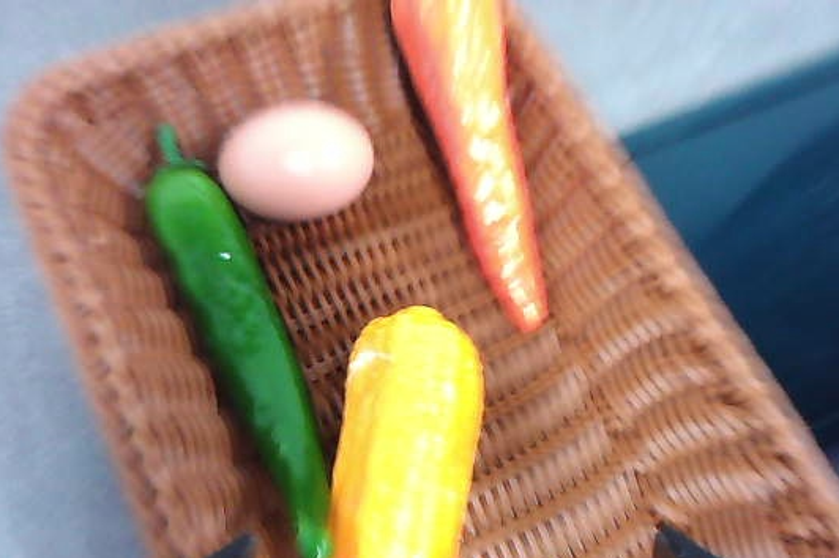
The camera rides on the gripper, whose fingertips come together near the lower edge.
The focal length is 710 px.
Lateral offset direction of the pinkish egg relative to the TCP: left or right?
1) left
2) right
1) left
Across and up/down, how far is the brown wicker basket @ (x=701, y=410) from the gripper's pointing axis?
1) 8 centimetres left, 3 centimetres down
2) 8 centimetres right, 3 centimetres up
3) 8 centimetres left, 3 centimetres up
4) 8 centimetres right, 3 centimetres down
4) 8 centimetres right, 3 centimetres down
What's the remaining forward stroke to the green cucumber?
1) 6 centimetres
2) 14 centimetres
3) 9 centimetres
2) 14 centimetres
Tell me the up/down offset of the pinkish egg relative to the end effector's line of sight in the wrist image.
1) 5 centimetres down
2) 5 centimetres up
2) 5 centimetres up
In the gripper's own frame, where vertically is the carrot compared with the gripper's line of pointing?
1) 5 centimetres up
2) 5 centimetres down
1) 5 centimetres up
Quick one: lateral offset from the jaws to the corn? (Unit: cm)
2 centimetres left
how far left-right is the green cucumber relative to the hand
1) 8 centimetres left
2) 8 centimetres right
1) 8 centimetres left
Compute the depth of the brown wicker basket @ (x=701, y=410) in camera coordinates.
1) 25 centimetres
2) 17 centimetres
1) 25 centimetres
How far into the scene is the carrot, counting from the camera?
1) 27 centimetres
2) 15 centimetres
1) 27 centimetres
